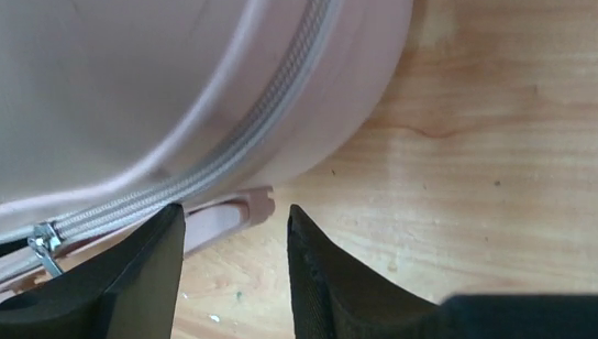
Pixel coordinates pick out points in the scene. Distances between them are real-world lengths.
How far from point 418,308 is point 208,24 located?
8.4 centimetres

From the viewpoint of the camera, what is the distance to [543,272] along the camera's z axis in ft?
0.647

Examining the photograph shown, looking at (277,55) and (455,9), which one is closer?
(277,55)

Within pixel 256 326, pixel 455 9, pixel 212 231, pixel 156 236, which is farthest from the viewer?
pixel 256 326

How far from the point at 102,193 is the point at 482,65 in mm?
158

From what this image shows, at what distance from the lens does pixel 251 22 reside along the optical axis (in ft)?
0.407

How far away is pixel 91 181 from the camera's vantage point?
0.481 ft

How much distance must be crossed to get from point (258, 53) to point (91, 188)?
72 millimetres

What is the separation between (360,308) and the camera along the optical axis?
0.070 metres

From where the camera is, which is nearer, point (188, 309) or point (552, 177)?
point (552, 177)

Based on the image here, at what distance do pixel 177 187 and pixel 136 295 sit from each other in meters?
0.073

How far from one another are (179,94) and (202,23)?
21mm

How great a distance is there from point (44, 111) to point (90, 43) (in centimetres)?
2.4

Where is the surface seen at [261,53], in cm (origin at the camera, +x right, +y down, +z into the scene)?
(-1.1, -3.3, 13.2)

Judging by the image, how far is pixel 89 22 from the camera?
0.104m

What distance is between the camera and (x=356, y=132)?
0.231m

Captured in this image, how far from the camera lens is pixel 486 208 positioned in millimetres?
206

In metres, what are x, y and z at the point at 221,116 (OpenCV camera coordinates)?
(-0.023, -0.016, 0.140)

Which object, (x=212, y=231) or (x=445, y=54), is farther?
(x=445, y=54)

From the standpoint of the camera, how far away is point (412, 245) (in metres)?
0.223

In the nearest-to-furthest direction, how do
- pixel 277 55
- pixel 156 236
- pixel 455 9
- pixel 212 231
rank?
pixel 156 236
pixel 277 55
pixel 212 231
pixel 455 9

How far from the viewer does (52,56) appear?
10.6 centimetres

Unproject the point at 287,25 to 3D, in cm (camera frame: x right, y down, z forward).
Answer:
(-0.4, -4.1, 13.4)
